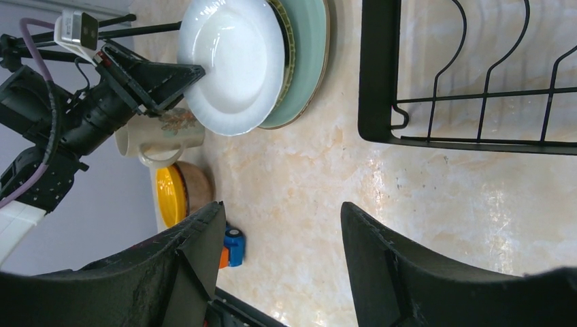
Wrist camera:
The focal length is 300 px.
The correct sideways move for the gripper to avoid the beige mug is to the right.
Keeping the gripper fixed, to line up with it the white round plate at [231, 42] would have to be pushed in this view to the right.
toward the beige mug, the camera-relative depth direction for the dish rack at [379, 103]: farther
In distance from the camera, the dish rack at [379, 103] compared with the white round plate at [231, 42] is closer.
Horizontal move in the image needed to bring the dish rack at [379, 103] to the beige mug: left.
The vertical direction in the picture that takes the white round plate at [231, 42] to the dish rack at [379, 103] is down.
